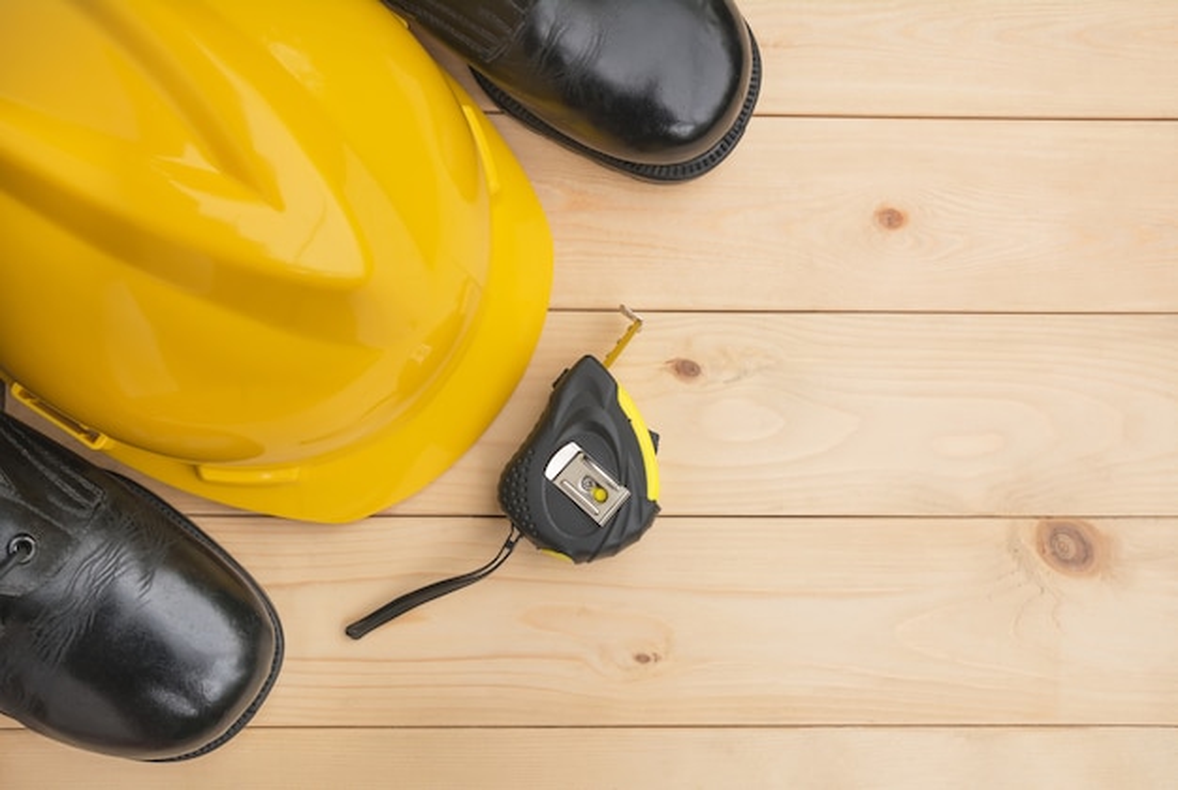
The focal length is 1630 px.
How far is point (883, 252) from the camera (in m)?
0.684
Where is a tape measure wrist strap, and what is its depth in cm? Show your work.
Pixel: (431, 591)
Endpoints: (349, 634), (520, 537)
Size in pixels = sqrt((520 - 349)^2 + (634 - 537)^2) = 197 px
True size: about 8.0 cm
Distance from the camera = focal length * true size / size in pixels = 1630 * 8.0 / 197 = 66.2 cm
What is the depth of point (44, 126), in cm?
52.7
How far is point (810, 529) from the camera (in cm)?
68.0
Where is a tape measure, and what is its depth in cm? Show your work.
Pixel: (569, 478)
Endpoints: (358, 636), (640, 320)
Size in pixels = sqrt((640 - 358)^2 + (636 - 320)^2) = 424 px
True size: about 16.7 cm
Distance from the camera = focal length * true size / size in pixels = 1630 * 16.7 / 424 = 64.2 cm
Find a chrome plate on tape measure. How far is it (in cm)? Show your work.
Pixel: (586, 482)
Endpoints: (554, 456), (616, 510)
Size in pixels = sqrt((616 - 554)^2 + (510 - 456)^2) = 82 px
True size: about 3.3 cm
Distance from the camera = focal length * true size / size in pixels = 1630 * 3.3 / 82 = 65.6 cm
